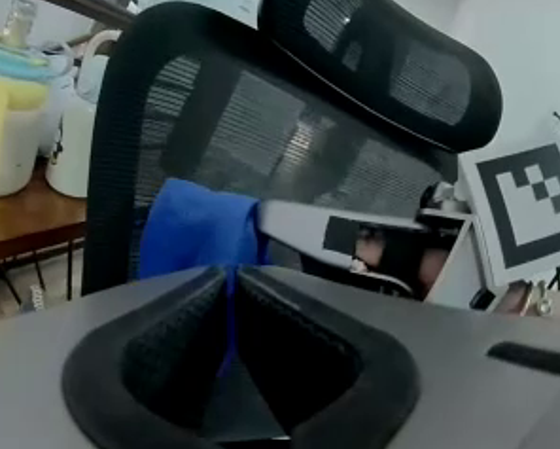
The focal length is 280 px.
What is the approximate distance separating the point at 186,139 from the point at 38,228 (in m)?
0.199

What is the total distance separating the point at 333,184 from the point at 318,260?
0.169 meters

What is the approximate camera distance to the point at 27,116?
21.0cm

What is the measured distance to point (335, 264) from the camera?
0.165 m

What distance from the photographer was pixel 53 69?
0.709 feet

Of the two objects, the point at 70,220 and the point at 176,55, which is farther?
the point at 70,220

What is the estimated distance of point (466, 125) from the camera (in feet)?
1.116

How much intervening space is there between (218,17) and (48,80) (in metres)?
0.203

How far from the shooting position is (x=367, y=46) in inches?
10.31

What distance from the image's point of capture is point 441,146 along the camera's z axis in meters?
0.355

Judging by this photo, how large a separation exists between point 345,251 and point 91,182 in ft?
0.588

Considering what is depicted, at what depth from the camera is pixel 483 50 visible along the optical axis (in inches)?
44.55

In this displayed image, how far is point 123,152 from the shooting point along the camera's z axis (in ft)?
0.627

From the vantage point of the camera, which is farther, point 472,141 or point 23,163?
point 472,141

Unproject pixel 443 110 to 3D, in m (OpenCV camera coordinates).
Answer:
(0.214, -0.130, 0.330)

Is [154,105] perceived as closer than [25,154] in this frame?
Yes

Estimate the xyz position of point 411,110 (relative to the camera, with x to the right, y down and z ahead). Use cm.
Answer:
(16.3, -12.6, 31.8)

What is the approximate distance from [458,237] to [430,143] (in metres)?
0.269

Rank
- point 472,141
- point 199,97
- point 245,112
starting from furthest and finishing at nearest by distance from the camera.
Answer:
point 472,141
point 245,112
point 199,97

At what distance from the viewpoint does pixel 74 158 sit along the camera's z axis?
0.937ft

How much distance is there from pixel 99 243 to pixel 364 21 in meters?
0.331

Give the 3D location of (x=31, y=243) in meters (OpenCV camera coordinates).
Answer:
(-0.255, 0.039, 0.243)

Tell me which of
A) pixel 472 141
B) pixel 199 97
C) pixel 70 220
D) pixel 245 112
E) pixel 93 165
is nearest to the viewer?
pixel 93 165
